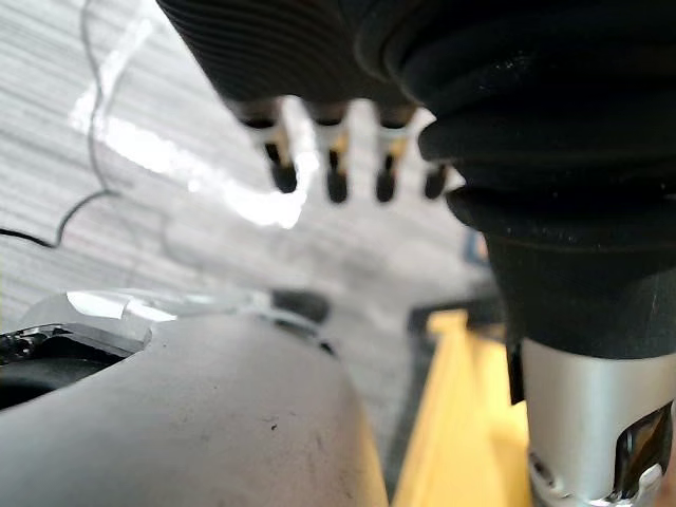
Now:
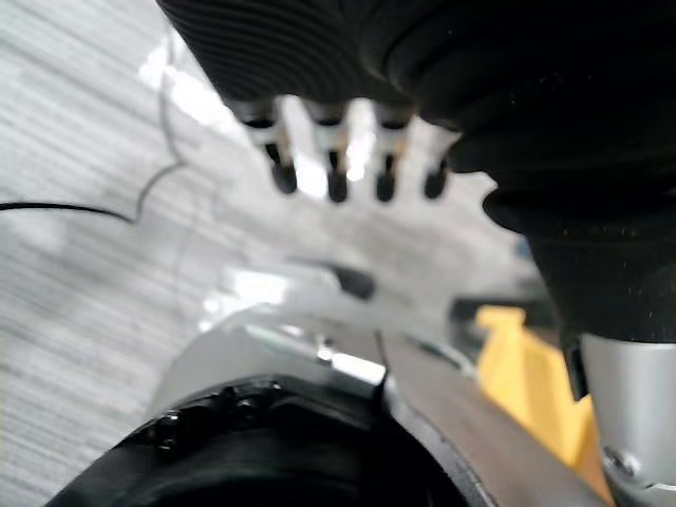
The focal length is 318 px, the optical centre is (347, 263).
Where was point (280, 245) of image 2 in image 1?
[226, 275]
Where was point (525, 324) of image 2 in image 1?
[469, 325]
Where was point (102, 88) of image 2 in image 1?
[28, 136]
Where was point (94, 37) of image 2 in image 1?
[18, 88]
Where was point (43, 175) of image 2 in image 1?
out of view
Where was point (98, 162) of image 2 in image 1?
[26, 210]
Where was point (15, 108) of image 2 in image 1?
out of view
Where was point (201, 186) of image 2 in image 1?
[138, 224]
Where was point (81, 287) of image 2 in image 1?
hidden
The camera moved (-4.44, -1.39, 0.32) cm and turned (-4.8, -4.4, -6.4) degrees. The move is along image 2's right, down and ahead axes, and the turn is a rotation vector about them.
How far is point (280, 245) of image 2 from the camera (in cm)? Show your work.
In image 1: (226, 275)
Lens distortion: small
Corrected for the turn = (226, 275) rotated by (4.8, 4.4, 6.4) degrees = (254, 237)
Parallax in x = 254 − 280 = -26 px
Pixels from centre = 254 − 347 = -93 px
Depth = (focal length × move right − pixels from centre × move ahead) ÷ parallax = (318 × (-4.44) − (-93) × 0.32) ÷ (-26) = (-1411.92 − (-29.76)) ÷ (-26) = -1382.16 ÷ (-26) = 53.2 cm
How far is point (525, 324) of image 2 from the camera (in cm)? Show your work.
In image 1: (469, 325)
Lens distortion: small
Corrected for the turn = (469, 325) rotated by (4.8, 4.4, 6.4) degrees = (489, 314)
Parallax in x = 489 − 525 = -36 px
Pixels from centre = 489 − 347 = 142 px
Depth = (focal length × move right − pixels from centre × move ahead) ÷ parallax = (318 × (-4.44) − 142 × 0.32) ÷ (-36) = (-1411.92 − 45.44) ÷ (-36) = -1457.36 ÷ (-36) = 40.5 cm
